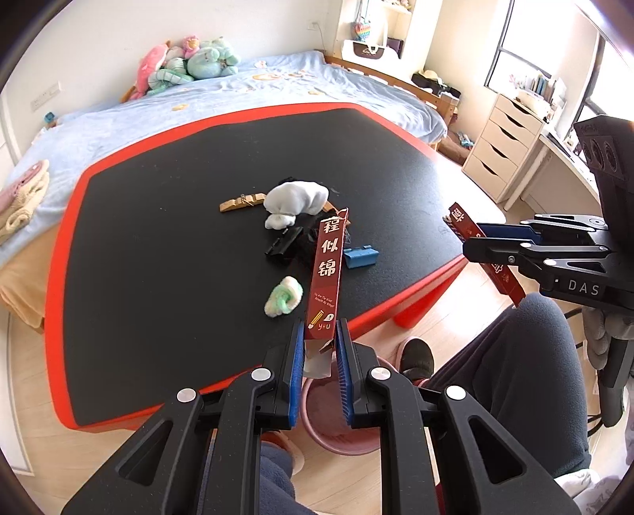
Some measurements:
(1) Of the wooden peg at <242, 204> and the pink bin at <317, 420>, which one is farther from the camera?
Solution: The pink bin
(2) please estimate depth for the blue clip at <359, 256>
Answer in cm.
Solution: 23.7 cm
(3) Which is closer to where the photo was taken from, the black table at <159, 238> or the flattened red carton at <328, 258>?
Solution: The flattened red carton
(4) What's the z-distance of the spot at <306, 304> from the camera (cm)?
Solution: 21.6 cm
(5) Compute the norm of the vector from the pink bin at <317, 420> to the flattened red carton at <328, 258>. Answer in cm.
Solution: 54.1 cm
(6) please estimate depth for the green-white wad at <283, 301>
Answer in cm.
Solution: 19.7 cm
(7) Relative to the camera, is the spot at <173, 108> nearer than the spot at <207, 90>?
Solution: Yes
